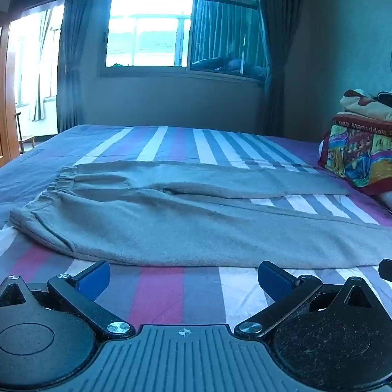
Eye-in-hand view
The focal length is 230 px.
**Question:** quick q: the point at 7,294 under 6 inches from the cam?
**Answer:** Yep

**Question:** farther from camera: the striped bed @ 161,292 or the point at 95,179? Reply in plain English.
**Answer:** Of the striped bed @ 161,292 and the point at 95,179, the camera is farther from the point at 95,179.

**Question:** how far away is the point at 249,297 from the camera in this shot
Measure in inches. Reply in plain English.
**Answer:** From where the picture was taken, the point at 249,297 is about 9.8 inches away.

